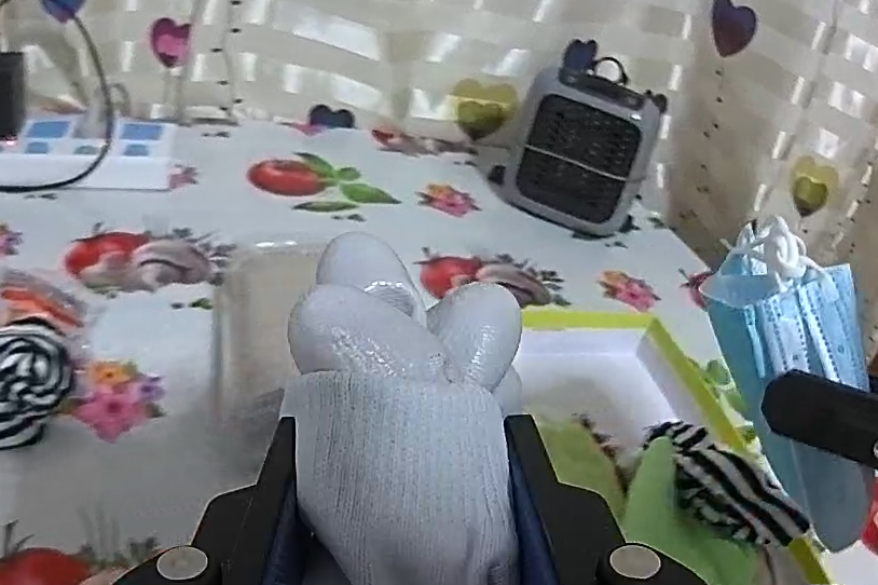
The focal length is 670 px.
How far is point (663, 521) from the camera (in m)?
0.252
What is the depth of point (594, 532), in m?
0.085
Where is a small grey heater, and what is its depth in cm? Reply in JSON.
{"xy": [566, 161], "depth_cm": 55.5}
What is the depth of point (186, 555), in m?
0.078
